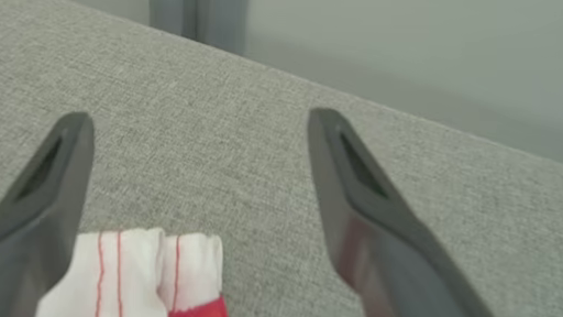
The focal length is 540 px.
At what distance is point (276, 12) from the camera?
0.500m

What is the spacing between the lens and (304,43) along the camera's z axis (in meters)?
0.519

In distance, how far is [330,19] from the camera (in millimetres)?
489

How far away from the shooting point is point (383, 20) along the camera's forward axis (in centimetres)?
47.5

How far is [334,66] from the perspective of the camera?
0.530 meters

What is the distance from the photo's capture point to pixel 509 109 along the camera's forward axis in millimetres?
508

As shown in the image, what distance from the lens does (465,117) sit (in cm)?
52.7

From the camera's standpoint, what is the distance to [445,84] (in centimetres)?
50.6

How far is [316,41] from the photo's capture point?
0.513 m
